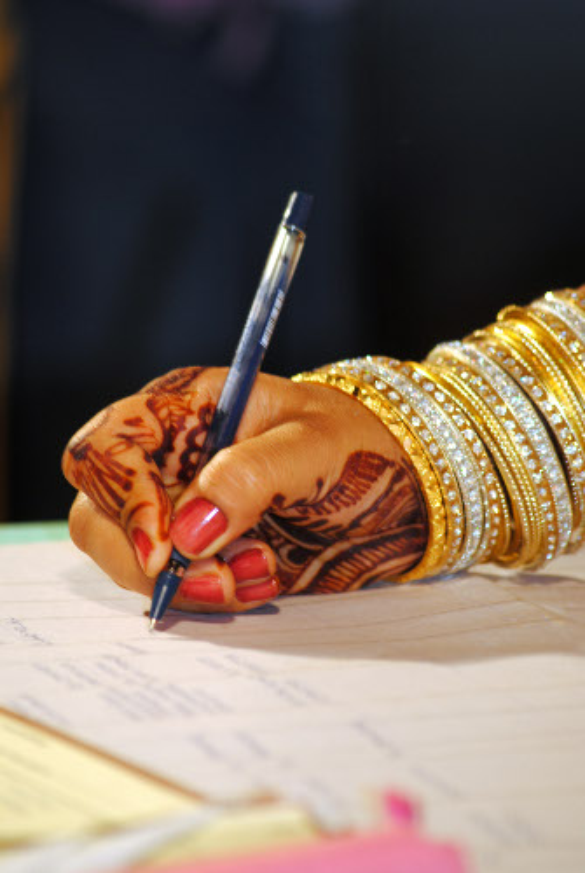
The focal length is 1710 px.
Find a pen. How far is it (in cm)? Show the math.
Location: (245, 367)
Opposite edges: (151, 629), (304, 196)
Size in pixels = √((304 - 151)² + (629 - 196)²) = 459 px
Physical size ≈ 13.3 cm
Distance = focal length · physical size / size in pixels = 1710 · 13.3 / 459 = 49.5 cm
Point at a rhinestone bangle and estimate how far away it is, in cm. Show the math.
Location: (531, 451)
Opposite edges: (467, 343), (568, 542)
Size in pixels = √((568 - 467)² + (542 - 343)²) = 223 px
Physical size ≈ 6.6 cm
Distance = focal length · physical size / size in pixels = 1710 · 6.6 / 223 = 50.6 cm
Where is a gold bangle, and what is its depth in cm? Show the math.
Location: (502, 460)
Opposite edges: (440, 346), (536, 559)
Size in pixels = √((536 - 440)² + (559 - 346)²) = 234 px
Physical size ≈ 6.9 cm
Distance = focal length · physical size / size in pixels = 1710 · 6.9 / 234 = 50.4 cm
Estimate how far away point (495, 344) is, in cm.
52.8
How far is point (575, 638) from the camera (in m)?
0.461
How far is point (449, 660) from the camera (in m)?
0.444
